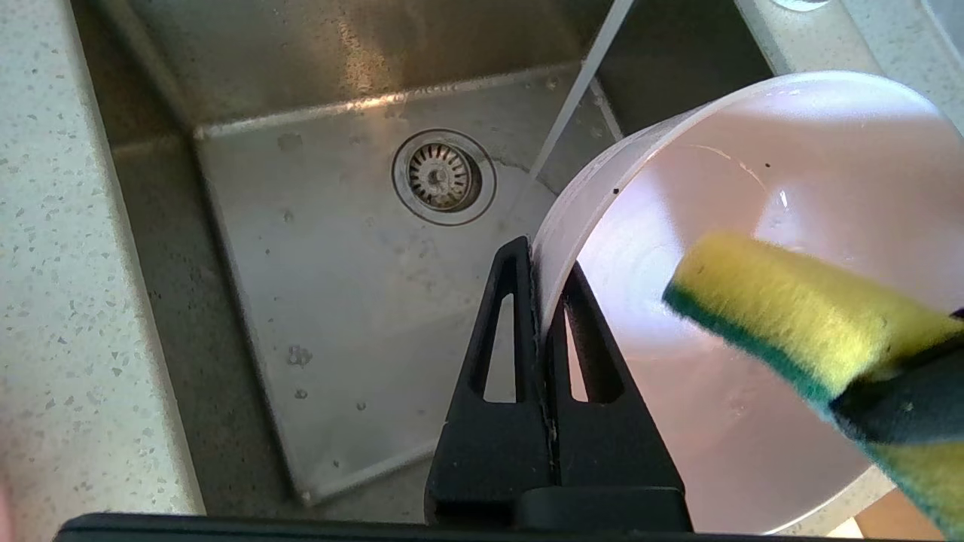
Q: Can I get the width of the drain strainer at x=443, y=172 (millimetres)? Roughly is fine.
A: 114 mm
